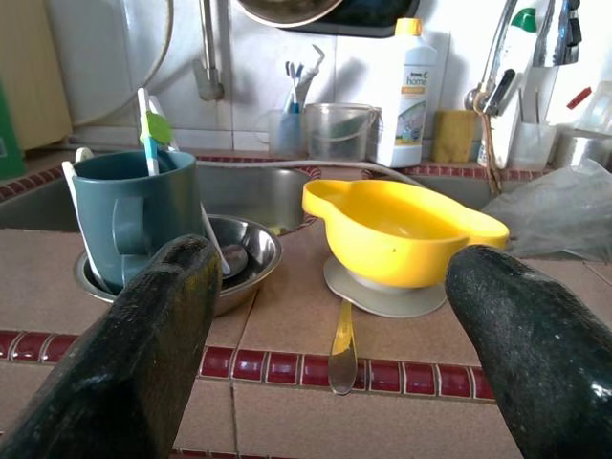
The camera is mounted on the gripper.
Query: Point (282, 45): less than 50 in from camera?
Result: Yep.
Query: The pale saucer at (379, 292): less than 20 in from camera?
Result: Yep.
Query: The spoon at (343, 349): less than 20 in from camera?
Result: Yep.
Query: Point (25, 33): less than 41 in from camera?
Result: Yep.
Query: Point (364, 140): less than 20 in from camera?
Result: Nope.
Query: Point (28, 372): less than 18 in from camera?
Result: Yep.
